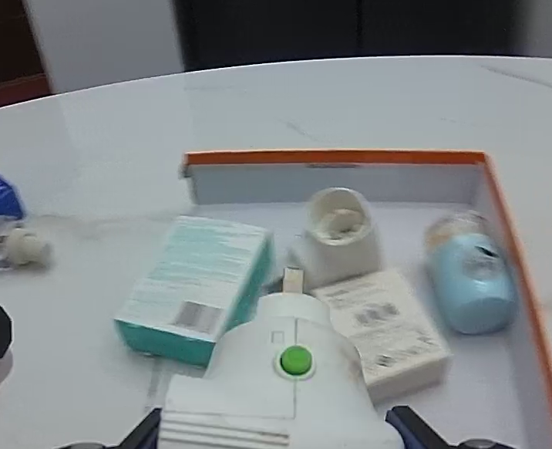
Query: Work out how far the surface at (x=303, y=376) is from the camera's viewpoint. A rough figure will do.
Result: 11 cm.
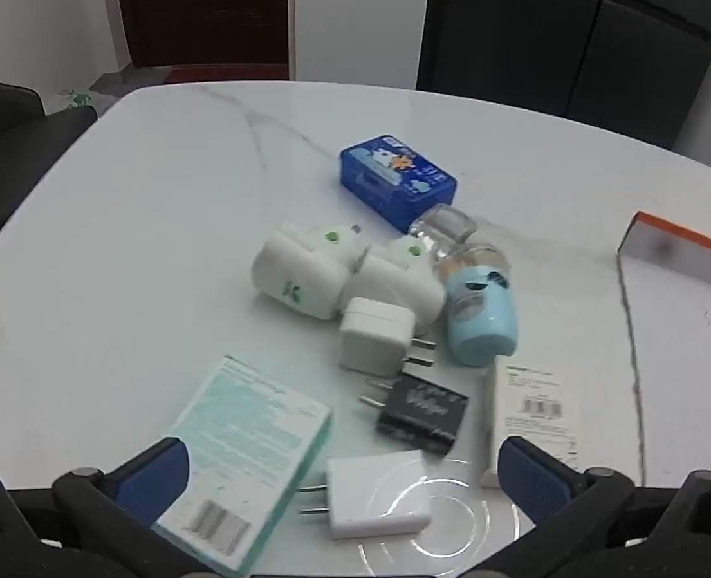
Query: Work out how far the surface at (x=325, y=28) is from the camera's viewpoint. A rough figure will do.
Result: 114 cm.
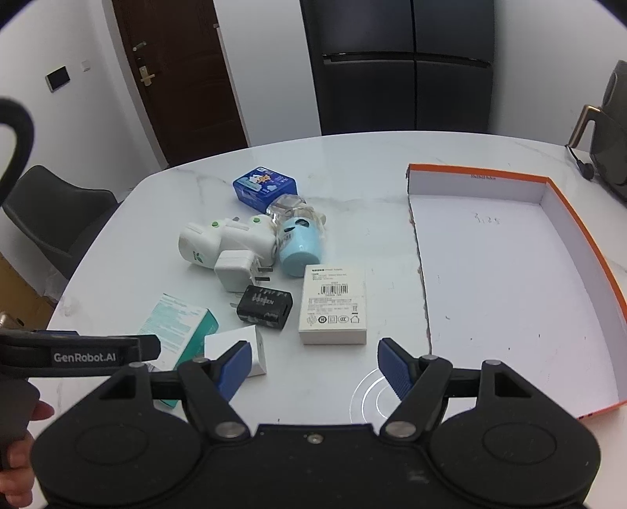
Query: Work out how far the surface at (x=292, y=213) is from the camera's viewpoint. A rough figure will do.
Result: 34 cm.
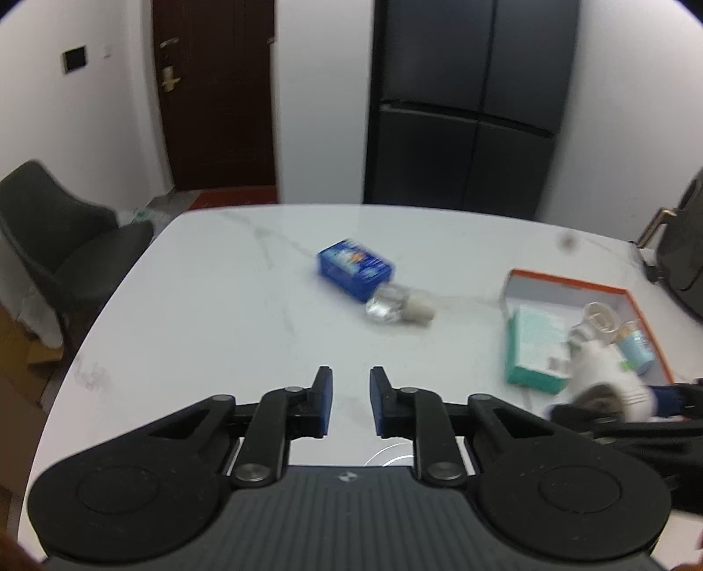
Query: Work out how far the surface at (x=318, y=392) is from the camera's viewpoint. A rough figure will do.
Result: 11 cm.
